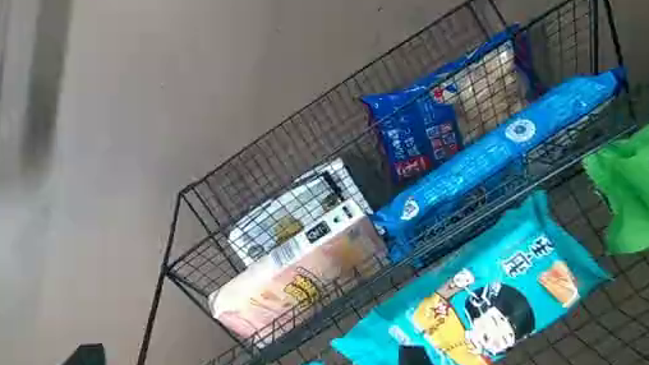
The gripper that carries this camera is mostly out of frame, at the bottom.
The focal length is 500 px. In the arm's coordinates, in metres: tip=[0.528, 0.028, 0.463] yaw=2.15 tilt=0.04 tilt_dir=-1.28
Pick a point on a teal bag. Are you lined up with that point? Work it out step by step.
Teal bag: pixel (518, 277)
Where the gripper would land: (290, 188)
Offset right in the image ≈ 0.111 m
Offset up in the image ≈ 0.002 m
Image right, in the arm's axes = (cos(yaw), sin(yaw)) = (cos(2.15), sin(2.15)) = (-0.547, 0.837)
Image up, in the arm's axes = (-sin(yaw), cos(yaw)) = (-0.837, -0.547)
Move = offset right × image right + offset up × image up = 0.111 × (-0.547, 0.837) + 0.002 × (-0.837, -0.547) = (-0.062, 0.092) m
Goal = tip + move = (0.528, 0.028) + (-0.062, 0.092) = (0.466, 0.120) m
Distance to move = √((-0.062)² + 0.092²) = 0.111 m
Lined up (within 0.02 m)? 0.111 ≥ 0.02, so no
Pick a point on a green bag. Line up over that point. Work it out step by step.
Green bag: pixel (640, 171)
Where the gripper would land: (290, 188)
Offset right in the image ≈ 0.161 m
Offset up in the image ≈ 0.050 m
Image right, in the arm's axes = (cos(yaw), sin(yaw)) = (cos(2.15), sin(2.15)) = (-0.547, 0.837)
Image up, in the arm's axes = (-sin(yaw), cos(yaw)) = (-0.837, -0.547)
Move = offset right × image right + offset up × image up = 0.161 × (-0.547, 0.837) + 0.050 × (-0.837, -0.547) = (-0.130, 0.107) m
Goal = tip + move = (0.528, 0.028) + (-0.130, 0.107) = (0.398, 0.135) m
Distance to move = √((-0.130)² + 0.107²) = 0.168 m
Lined up before the move (within 0.02 m)? 0.168 ≥ 0.02, so no
